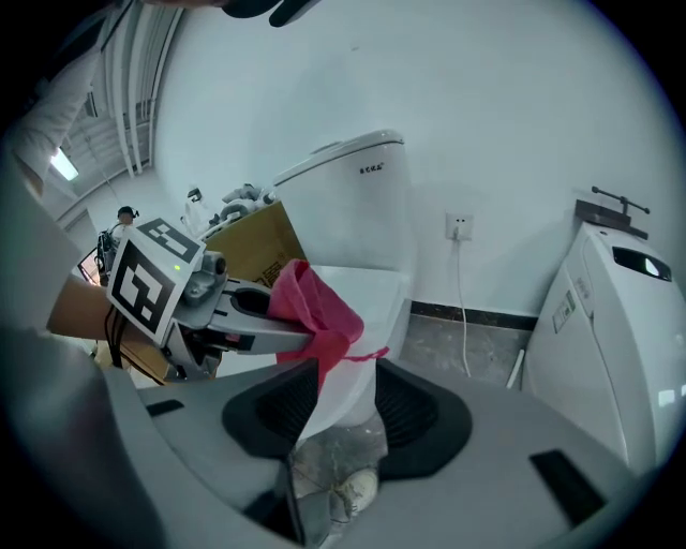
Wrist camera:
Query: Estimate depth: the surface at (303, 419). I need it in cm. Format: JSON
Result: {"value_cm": 8.5}
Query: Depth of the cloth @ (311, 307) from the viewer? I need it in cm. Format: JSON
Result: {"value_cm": 17.4}
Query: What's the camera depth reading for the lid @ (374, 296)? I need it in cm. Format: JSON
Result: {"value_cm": 34.4}
